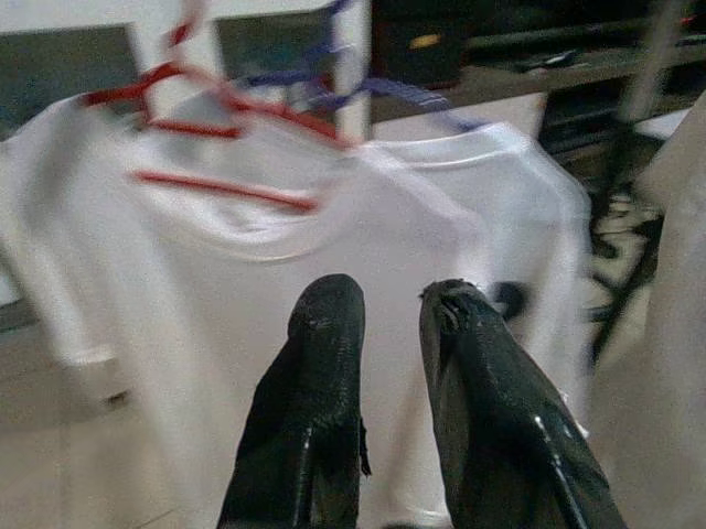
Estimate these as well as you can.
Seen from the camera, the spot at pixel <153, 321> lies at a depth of 36.4 centimetres.
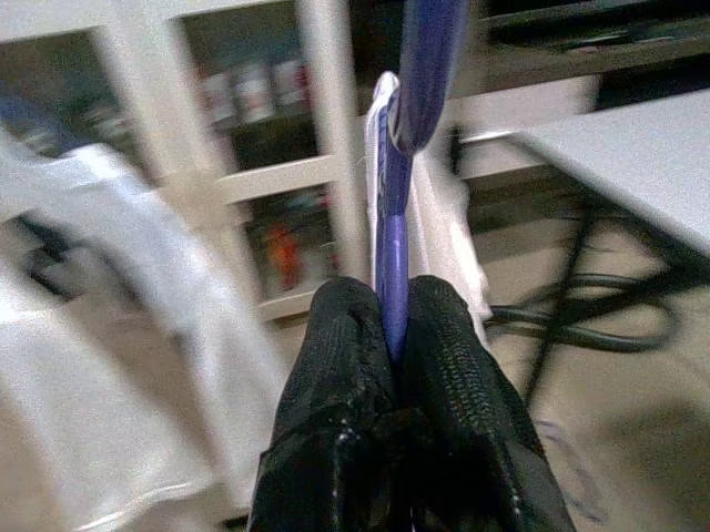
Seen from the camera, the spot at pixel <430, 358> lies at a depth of 6.6 centimetres.
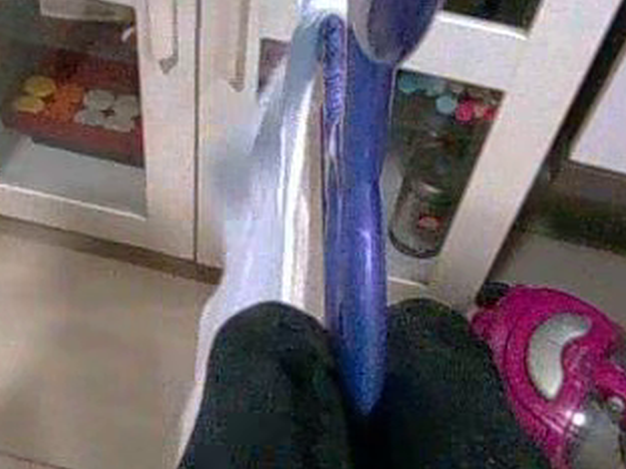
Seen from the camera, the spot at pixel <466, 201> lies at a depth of 85.3 centimetres.
